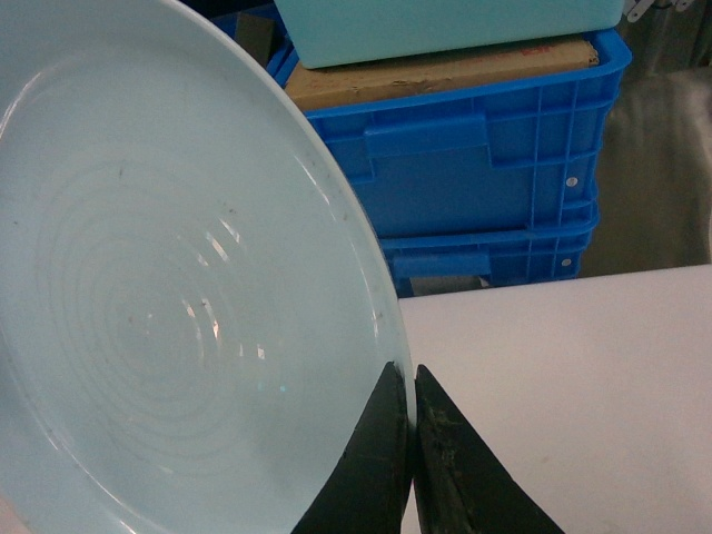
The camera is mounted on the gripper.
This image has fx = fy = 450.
sensor-to-blue tray at <167, 312> distance (mm): 126
the point at <590, 487> range from camera (mm): 330
the point at <79, 65> depth (from camera) (mm): 115
depth diff the point at <77, 254> - the point at <491, 471> (mm): 65
